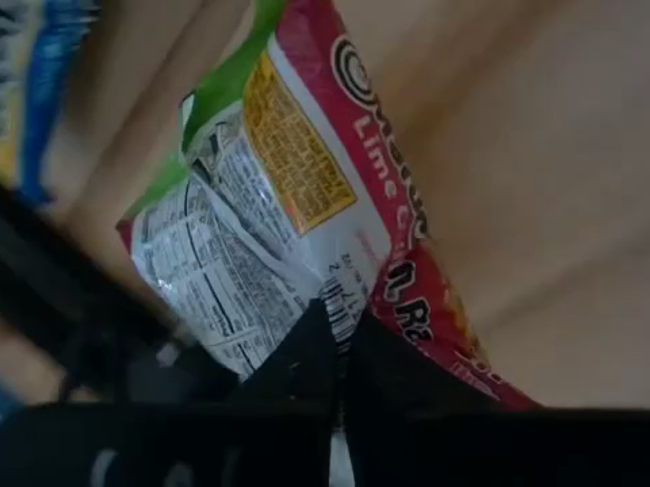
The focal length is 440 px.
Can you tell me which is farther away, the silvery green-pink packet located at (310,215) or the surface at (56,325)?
surface at (56,325)
